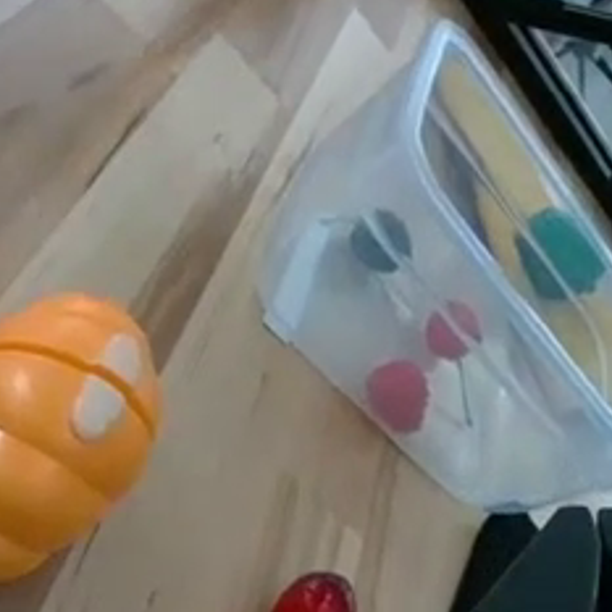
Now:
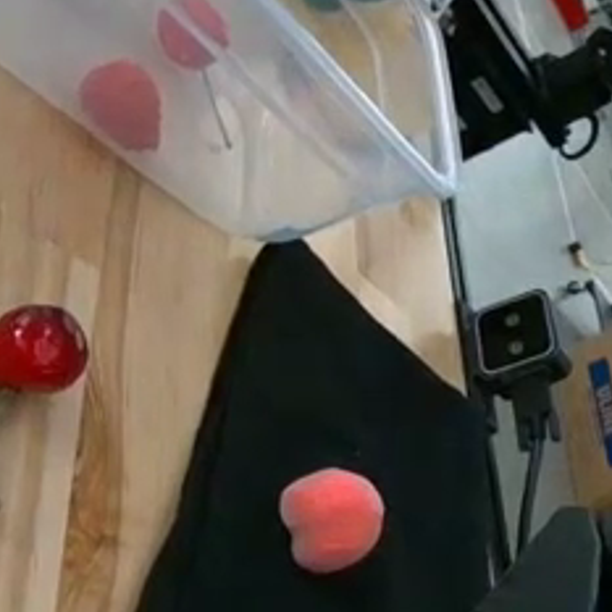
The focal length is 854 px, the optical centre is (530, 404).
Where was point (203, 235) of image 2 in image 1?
[443, 504]
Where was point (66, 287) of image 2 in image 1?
[338, 551]
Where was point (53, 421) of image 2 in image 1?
out of view
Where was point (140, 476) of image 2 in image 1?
out of view
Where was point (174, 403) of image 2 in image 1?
out of view
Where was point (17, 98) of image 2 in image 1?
[320, 390]
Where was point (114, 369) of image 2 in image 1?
out of view
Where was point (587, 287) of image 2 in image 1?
out of view
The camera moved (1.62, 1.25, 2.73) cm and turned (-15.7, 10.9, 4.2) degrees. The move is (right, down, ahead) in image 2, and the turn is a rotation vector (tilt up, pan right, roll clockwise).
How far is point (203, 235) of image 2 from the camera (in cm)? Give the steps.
Same point in image 1: (443, 504)
Lens distortion: small
Without the rotation = (443, 504) rotated by (15.7, -10.9, -4.2) degrees = (271, 280)
Shift in x = 271 - 203 = 68 px
Pixels from centre = 271 - 530 = -259 px
Depth = (focal length * move right - pixels from centre * move ahead) / shift = (854 * 1.62 - (-259) * 2.73) / 68 = (1383.48 - (-707.07)) / 68 = 2090.55 / 68 = 30.7 cm
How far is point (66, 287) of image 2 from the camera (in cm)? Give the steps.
Same point in image 1: (338, 551)
Lens distortion: small
Without the rotation = (338, 551) rotated by (15.7, -10.9, -4.2) degrees = (164, 337)
Shift in x = 164 - 66 = 98 px
Pixels from centre = 164 - 530 = -366 px
Depth = (focal length * move right - pixels from centre * move ahead) / shift = (854 * 1.62 - (-366) * 2.73) / 98 = (1383.48 - (-999.18)) / 98 = 2382.66 / 98 = 24.3 cm
